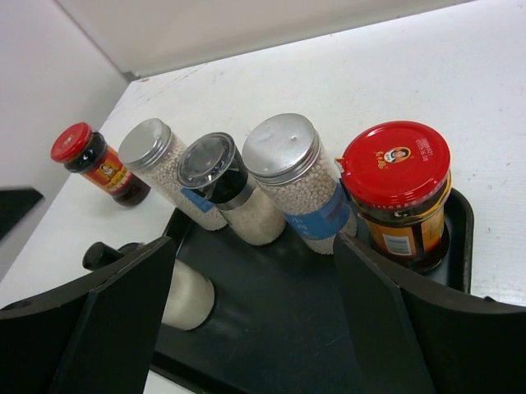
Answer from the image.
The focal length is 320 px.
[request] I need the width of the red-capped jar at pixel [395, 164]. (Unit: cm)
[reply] Approx. 6.1 centimeters.
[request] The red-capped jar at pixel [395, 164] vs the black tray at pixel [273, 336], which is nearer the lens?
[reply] The red-capped jar.
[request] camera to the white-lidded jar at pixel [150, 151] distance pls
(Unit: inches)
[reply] Approx. 12.0 inches.
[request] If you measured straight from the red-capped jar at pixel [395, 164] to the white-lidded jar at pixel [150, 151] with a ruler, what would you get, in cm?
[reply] Approx. 21.6 centimeters.
